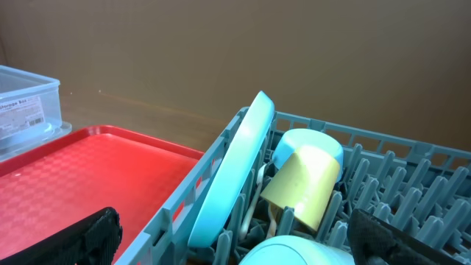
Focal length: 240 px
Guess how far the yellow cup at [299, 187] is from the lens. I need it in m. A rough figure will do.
0.26 m, roughly.
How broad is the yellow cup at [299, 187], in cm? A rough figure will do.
About 6 cm.
